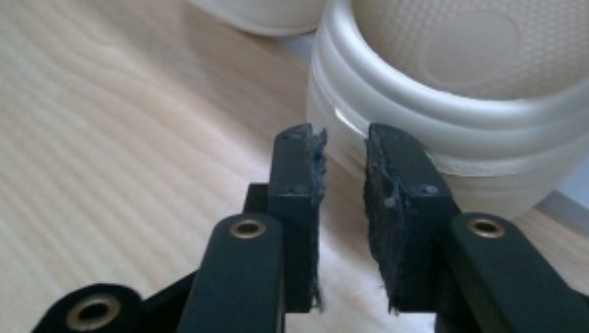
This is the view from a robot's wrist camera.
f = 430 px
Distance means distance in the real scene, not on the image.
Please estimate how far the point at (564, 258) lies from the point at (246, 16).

139 mm

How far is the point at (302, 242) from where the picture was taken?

75 mm

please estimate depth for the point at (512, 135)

78 mm

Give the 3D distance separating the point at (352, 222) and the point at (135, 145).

88 mm

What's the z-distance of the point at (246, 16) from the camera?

159 mm

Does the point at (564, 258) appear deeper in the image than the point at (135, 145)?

No

